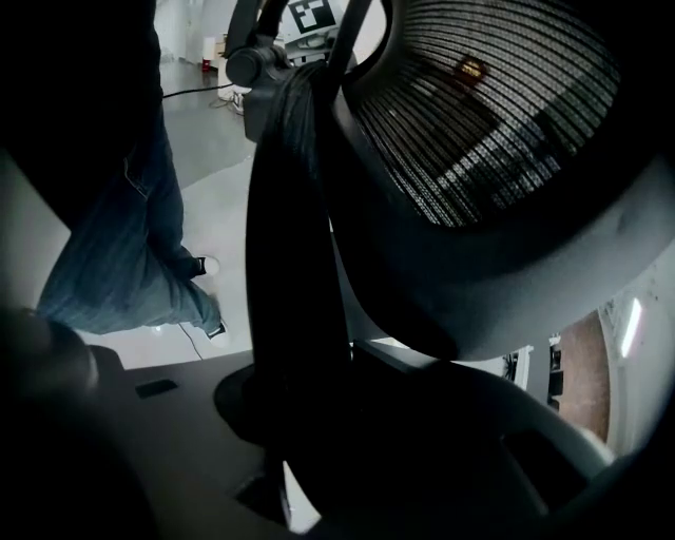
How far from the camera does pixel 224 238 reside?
895 mm

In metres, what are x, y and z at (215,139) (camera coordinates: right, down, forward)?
(-0.631, -0.666, 0.590)

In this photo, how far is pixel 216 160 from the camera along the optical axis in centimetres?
71.7

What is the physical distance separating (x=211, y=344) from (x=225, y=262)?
0.495 metres

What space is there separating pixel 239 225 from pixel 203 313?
1.928ft

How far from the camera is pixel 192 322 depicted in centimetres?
61.4

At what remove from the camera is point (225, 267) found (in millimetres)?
865

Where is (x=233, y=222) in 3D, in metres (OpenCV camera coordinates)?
(-0.668, -0.286, 0.928)

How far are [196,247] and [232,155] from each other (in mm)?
616

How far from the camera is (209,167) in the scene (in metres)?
0.714

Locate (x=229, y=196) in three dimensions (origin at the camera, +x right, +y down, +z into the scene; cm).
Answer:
(-72.4, -47.2, 92.7)

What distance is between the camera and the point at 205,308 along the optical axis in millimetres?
671

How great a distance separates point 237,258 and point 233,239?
0.431ft

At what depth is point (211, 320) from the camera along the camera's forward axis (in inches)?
27.65

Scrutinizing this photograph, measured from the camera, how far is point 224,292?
0.825 meters

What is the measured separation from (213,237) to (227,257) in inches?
6.65

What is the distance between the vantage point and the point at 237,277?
34.56 inches
